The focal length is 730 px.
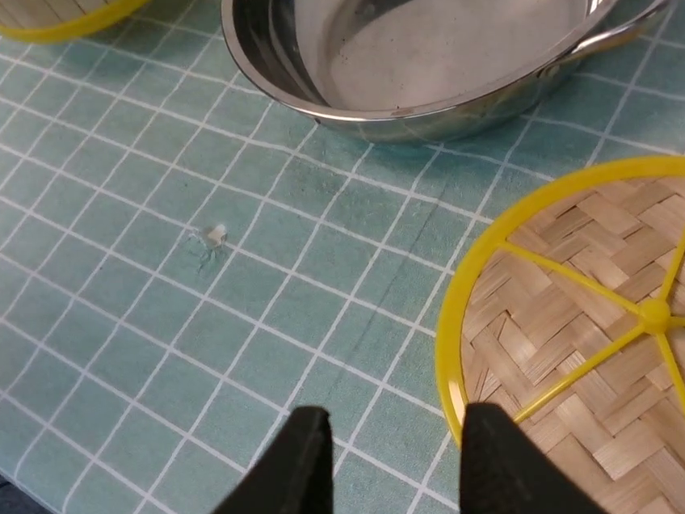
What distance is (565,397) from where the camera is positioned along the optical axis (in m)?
0.347

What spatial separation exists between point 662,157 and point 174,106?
365 millimetres

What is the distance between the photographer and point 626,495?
319 millimetres

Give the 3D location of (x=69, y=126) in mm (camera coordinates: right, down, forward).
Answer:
(-225, -108, 620)

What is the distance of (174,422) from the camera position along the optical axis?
0.447m

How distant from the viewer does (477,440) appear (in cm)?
10.2

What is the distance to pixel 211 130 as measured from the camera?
1.822 ft

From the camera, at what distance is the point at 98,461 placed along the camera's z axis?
0.453 metres

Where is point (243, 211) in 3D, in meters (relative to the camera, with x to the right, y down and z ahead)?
(-0.068, -0.031, 0.507)

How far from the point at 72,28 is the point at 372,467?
16.08 inches

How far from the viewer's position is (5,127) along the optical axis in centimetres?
65.4

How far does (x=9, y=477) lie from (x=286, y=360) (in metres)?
0.199

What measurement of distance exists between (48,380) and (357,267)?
22.5 cm

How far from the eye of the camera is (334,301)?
447mm

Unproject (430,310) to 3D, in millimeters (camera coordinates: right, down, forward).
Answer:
(50, 31, 419)

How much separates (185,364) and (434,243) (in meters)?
0.174

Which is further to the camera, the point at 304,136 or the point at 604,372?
the point at 304,136

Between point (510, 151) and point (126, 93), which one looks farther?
point (126, 93)

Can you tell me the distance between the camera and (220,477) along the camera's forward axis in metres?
0.417

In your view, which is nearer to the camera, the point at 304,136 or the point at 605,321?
the point at 605,321

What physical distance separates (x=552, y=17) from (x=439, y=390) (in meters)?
0.254
